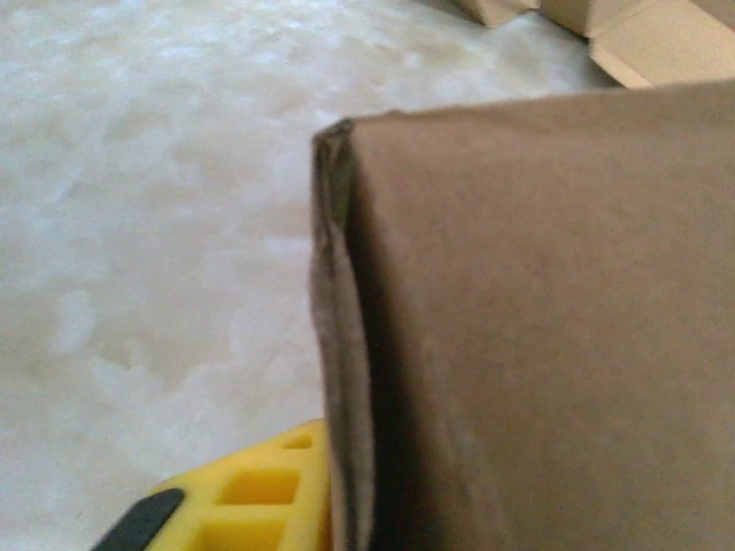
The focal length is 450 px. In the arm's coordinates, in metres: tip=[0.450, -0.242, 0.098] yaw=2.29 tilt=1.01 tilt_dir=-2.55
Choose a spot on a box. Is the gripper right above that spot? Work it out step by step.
Box: at (647, 43)
Spot straight below the gripper: (320, 489)
Gap right in the image ≈ 0.230 m
Gap up in the image ≈ 0.310 m
Image right, in the arm's axes = (cos(yaw), sin(yaw)) = (cos(2.29), sin(2.29)) = (-0.659, 0.752)
Image up, in the arm's axes = (-sin(yaw), cos(yaw)) = (-0.752, -0.659)
Move = gap right * image right + gap up * image up = 0.230 * (-0.659, 0.752) + 0.310 * (-0.752, -0.659) = (-0.385, -0.031) m
New position = tip + move = (0.450, -0.242) + (-0.385, -0.031) = (0.065, -0.273) m
Length of the move = sqrt((-0.385)^2 + (-0.031)^2) = 0.386 m
Lined up (within 0.02 m)? 0.386 >= 0.02, so no
